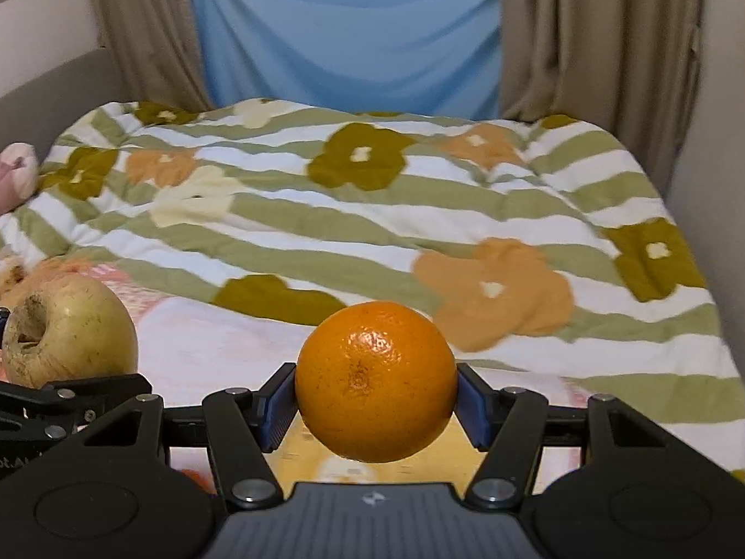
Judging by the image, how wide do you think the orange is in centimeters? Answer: It's about 5.0 centimeters across.
